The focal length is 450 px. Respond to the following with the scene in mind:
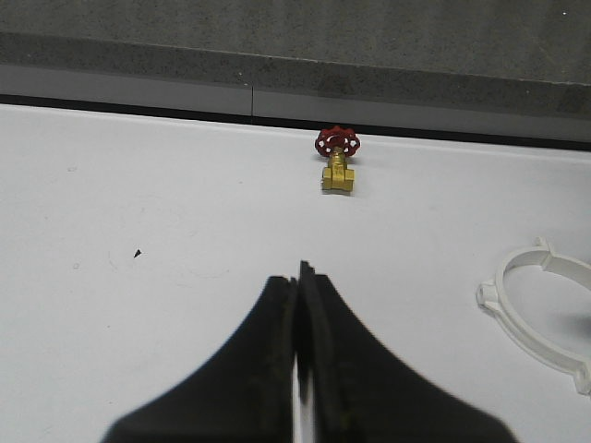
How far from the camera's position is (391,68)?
530mm

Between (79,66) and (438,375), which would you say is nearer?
(438,375)

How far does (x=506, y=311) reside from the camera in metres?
0.384

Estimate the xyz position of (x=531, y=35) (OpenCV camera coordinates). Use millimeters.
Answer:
(328, -231, 637)

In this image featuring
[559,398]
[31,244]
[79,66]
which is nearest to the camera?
[559,398]

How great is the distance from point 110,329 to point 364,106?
384 mm

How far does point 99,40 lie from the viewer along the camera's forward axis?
52.4 centimetres

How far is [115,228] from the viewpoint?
440 mm

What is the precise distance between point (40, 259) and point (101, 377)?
0.137 m

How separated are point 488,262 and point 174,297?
297 millimetres

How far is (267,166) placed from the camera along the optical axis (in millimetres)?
530

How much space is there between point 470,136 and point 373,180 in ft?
0.555

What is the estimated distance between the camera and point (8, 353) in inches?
13.36

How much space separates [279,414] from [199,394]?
0.041 feet

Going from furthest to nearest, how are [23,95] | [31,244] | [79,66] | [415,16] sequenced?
[415,16]
[23,95]
[79,66]
[31,244]

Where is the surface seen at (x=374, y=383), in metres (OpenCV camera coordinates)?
(0.012, 0.028, 0.070)

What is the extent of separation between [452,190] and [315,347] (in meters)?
0.473

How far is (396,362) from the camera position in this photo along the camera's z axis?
7.8cm

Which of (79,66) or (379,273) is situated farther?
(79,66)

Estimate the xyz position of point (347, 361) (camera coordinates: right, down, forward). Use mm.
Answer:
(9, 27, 77)

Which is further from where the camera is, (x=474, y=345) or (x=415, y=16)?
(x=415, y=16)

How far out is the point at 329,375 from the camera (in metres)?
0.074

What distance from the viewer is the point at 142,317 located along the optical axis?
0.370 metres
